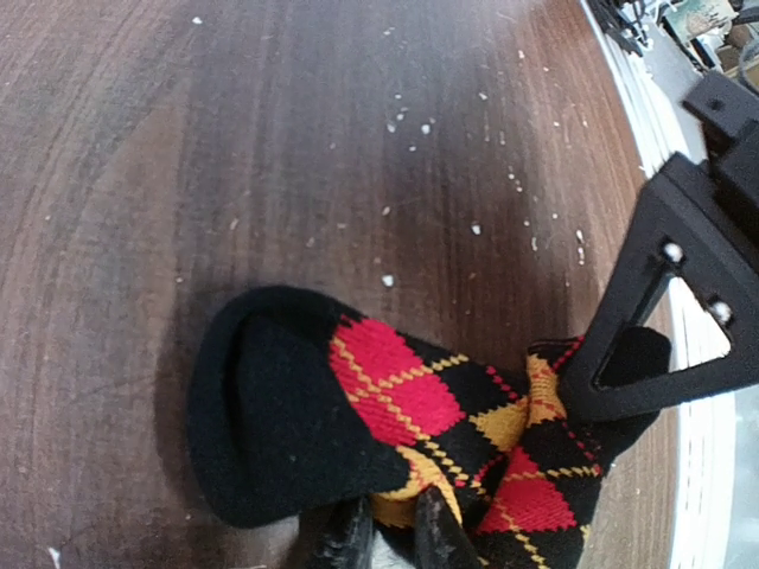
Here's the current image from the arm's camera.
**Question:** Give the end-effector-frame move to the soft knitted sock @ column 320, row 406, all three parts. Use cm. Round it. Answer in JSON. Count left and up and forward as positive.
**Answer:** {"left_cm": 2, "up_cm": 3, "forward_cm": 0}

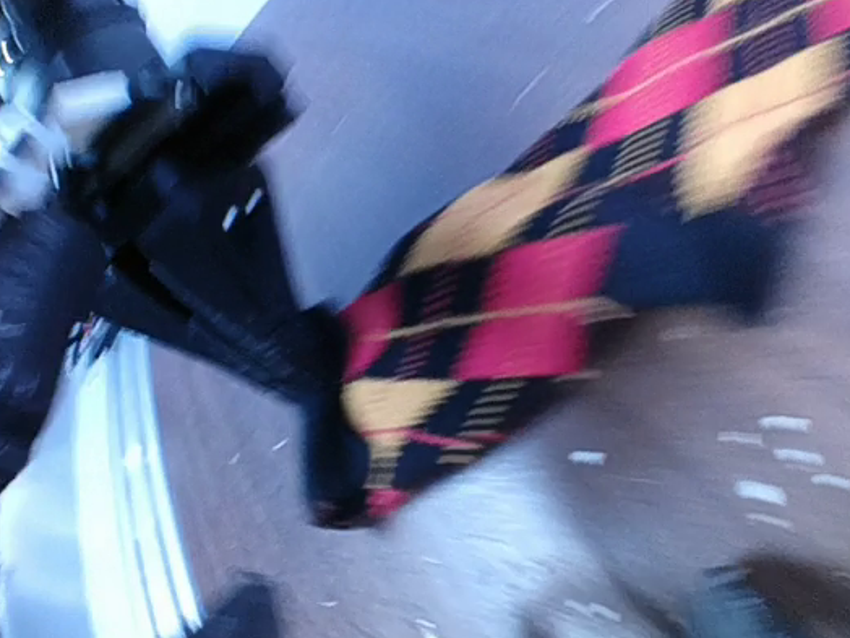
**Question:** Give the end-effector-frame move to the argyle fabric @ column 661, row 198, all three parts. Use cm. Round it. Answer in JSON. Use signs: + is left and up and forward.
**Answer:** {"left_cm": -5, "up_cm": 6, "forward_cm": 7}

